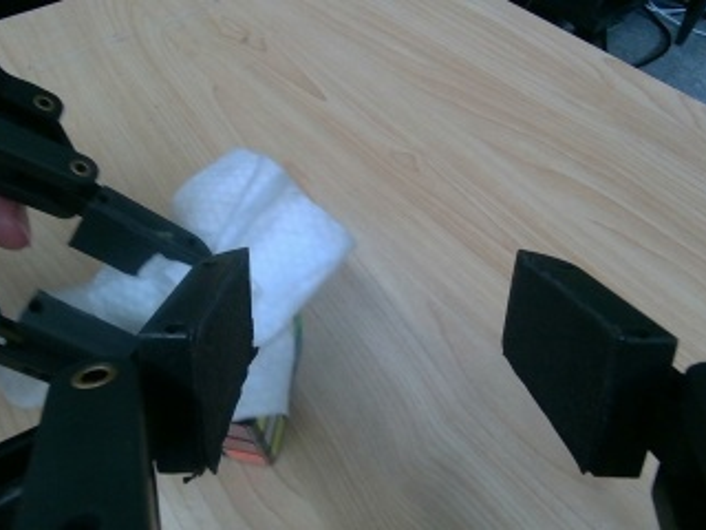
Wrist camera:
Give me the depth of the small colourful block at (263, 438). About 16.6 centimetres.
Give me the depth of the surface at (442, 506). About 17.7 centimetres.
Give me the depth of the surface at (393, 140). About 29.2 centimetres.
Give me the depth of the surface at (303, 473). About 18.2 centimetres.
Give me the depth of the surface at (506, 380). About 20.7 centimetres.
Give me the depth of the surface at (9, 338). About 9.5 centimetres.
